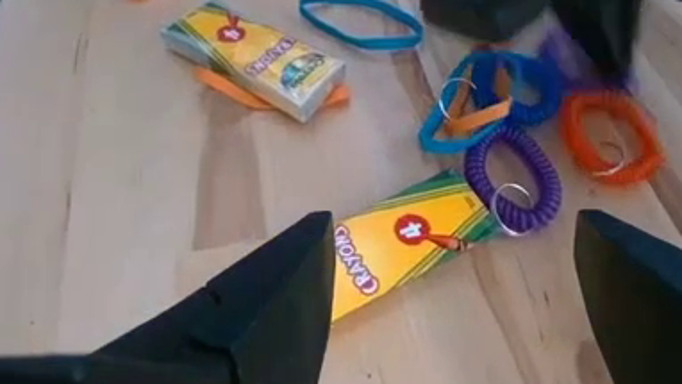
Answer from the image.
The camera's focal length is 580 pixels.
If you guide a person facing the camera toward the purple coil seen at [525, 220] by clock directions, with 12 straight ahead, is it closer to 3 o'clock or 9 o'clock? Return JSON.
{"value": "9 o'clock"}

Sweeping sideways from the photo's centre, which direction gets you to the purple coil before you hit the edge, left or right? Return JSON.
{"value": "right"}

